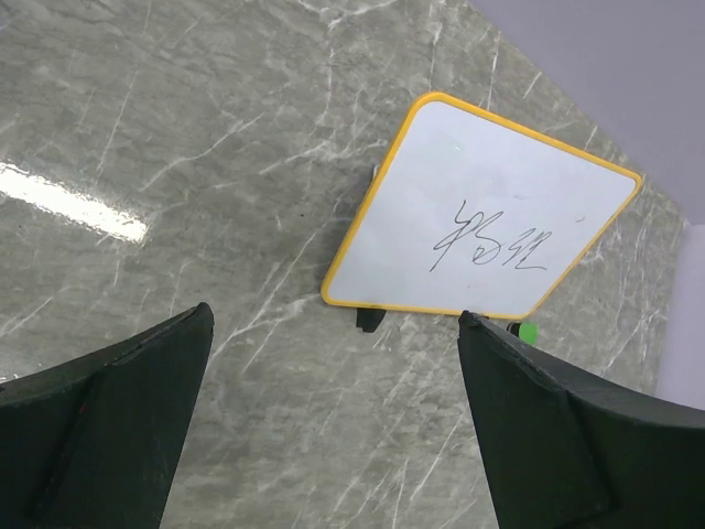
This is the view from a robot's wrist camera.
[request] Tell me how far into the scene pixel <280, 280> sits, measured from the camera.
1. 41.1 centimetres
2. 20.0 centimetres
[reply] 1
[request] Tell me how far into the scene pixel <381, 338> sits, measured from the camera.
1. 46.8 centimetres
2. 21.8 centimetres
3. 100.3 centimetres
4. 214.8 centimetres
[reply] 1
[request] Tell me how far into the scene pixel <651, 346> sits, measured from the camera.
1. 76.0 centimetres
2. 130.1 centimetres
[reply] 1
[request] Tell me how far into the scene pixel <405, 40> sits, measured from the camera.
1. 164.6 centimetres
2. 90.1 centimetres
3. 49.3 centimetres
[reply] 3
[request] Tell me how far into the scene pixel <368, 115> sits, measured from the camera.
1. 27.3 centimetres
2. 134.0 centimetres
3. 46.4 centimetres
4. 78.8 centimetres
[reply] 3
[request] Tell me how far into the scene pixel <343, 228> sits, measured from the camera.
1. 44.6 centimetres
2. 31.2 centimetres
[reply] 1
